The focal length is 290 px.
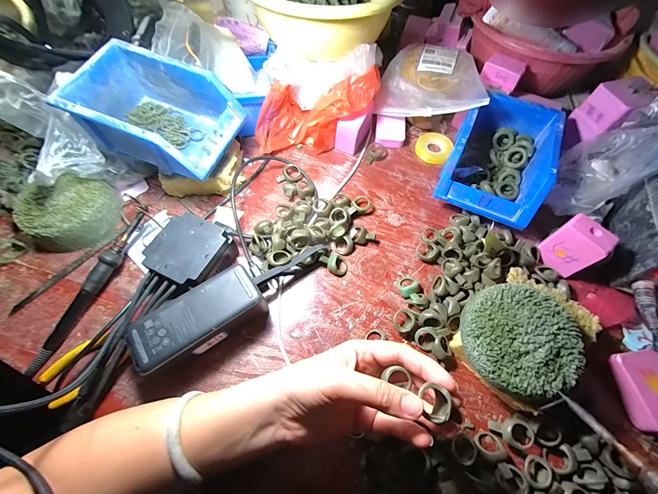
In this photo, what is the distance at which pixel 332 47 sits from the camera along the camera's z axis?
0.395 meters

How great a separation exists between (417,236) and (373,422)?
0.236m

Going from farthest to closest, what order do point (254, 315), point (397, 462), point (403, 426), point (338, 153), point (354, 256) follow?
1. point (338, 153)
2. point (354, 256)
3. point (254, 315)
4. point (397, 462)
5. point (403, 426)

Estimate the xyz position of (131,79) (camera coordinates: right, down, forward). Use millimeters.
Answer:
(-278, -235, 402)

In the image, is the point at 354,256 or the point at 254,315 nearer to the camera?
the point at 254,315

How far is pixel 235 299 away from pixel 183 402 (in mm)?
98

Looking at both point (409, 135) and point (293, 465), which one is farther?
point (409, 135)

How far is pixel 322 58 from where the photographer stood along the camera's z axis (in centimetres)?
41.0

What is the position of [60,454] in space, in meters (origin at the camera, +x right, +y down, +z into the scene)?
(-0.214, 0.165, 0.228)

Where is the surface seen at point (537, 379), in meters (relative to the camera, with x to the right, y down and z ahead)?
(0.183, 0.117, 0.253)

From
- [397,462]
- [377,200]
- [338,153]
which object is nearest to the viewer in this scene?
[397,462]

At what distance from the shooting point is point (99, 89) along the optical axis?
366 mm

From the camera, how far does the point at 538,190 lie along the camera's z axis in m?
0.350

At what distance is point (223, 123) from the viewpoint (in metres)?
0.370

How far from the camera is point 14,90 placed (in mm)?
353

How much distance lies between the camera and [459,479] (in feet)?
0.852

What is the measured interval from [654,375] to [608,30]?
485 millimetres

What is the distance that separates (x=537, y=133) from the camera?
0.432m

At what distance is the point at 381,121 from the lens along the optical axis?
0.475 meters

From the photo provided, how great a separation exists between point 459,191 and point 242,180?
12.08 inches

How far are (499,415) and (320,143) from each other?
41.4cm

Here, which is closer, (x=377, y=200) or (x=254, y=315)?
(x=254, y=315)

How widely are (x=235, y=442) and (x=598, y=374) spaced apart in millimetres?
382
